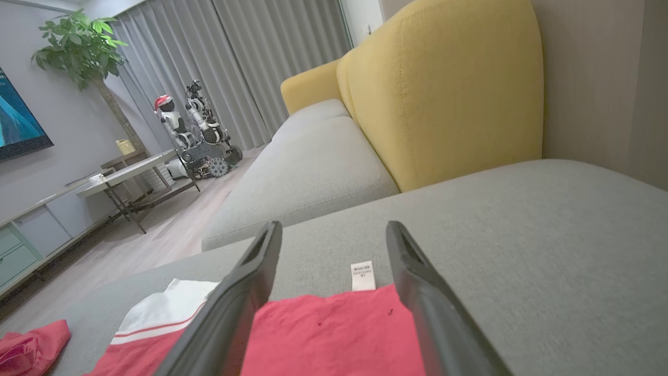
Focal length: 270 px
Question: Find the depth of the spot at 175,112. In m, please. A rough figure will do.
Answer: 3.4 m

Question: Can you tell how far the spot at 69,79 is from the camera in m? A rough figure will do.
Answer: 2.7 m

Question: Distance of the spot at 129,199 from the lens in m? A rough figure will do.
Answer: 2.7 m

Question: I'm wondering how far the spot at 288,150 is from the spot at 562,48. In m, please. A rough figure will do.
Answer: 0.9 m

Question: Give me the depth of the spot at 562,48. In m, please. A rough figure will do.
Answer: 0.5 m

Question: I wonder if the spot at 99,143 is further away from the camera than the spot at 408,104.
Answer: Yes

